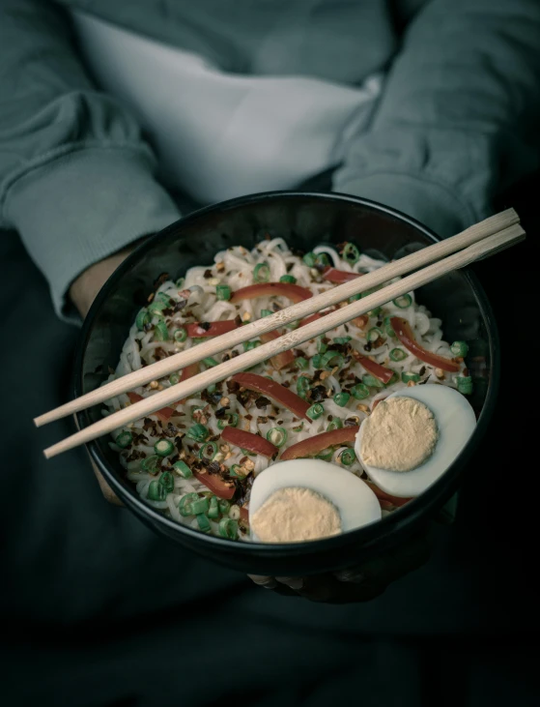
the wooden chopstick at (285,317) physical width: 0.6 centimetres
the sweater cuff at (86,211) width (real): 7.5 centimetres
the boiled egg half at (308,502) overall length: 5.0 centimetres
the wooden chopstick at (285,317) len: 21.5 centimetres
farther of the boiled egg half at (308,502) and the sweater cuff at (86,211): The sweater cuff
